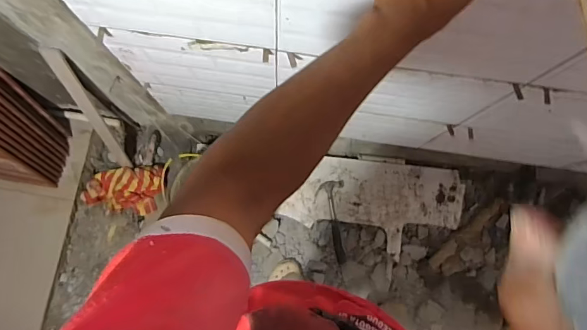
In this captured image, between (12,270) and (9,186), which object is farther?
(12,270)

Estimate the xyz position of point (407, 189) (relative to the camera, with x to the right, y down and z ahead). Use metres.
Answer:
(0.401, 0.086, 1.432)

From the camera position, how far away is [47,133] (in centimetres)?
122.6

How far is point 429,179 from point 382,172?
0.16 metres

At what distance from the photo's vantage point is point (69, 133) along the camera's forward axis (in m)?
1.36

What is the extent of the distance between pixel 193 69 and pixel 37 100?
63.5cm

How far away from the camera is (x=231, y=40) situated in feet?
2.13

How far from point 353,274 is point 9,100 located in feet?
3.81

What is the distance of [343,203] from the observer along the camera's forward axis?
142.3 centimetres

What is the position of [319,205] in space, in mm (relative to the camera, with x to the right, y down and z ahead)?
(92, 142, 1423)

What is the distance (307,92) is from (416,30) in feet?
0.42

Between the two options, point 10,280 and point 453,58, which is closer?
point 453,58

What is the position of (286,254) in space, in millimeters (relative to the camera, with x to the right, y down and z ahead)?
(-24, 317, 1446)

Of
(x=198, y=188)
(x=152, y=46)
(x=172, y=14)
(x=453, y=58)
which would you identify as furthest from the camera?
(x=453, y=58)

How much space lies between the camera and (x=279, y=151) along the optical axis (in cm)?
32.4

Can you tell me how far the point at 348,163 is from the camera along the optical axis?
142.9 centimetres

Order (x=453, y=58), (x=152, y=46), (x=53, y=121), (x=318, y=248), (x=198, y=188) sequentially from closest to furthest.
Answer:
(x=198, y=188)
(x=152, y=46)
(x=453, y=58)
(x=53, y=121)
(x=318, y=248)

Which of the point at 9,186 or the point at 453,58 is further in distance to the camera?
the point at 9,186

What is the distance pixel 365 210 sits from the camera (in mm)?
1431

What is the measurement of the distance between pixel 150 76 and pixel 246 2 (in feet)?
1.36

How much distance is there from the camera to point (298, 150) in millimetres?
341

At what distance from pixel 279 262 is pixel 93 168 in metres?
0.70

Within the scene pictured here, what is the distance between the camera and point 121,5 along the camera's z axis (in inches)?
22.11
